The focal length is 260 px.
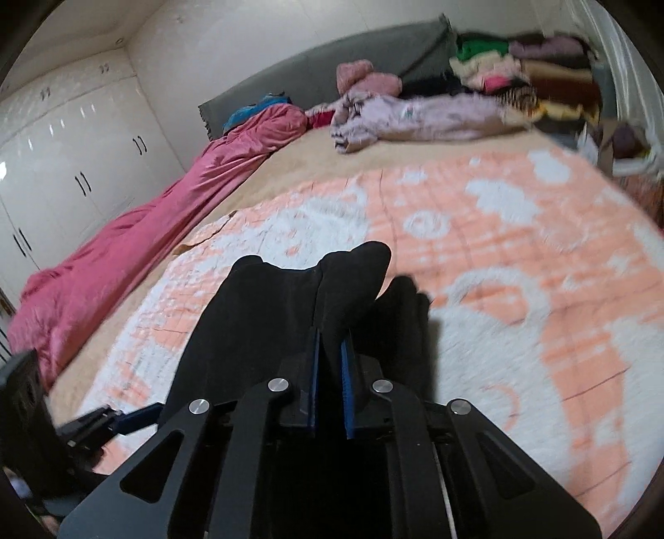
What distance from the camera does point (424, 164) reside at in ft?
1.52

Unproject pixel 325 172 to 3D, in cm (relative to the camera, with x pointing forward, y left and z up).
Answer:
(62.7, 1.3, 26.2)

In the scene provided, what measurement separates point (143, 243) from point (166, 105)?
2420 millimetres

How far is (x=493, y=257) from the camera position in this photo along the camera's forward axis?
224 mm

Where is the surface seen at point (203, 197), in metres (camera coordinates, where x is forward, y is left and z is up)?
(0.794, 0.447, 0.265)

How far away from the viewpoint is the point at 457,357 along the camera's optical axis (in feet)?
0.56

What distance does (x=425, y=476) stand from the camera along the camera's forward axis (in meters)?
0.04

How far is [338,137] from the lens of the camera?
74.3cm

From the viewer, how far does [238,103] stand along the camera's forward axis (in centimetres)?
167.1

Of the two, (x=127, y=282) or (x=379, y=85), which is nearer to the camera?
(x=127, y=282)

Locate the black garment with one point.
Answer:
(348, 282)

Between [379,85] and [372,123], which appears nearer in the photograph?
[372,123]

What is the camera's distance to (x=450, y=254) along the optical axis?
0.25m

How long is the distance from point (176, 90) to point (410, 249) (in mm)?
2883

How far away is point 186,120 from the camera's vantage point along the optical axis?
1978 mm

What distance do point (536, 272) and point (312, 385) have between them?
23.7 cm

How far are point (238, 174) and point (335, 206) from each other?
0.72 meters

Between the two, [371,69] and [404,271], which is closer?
[404,271]
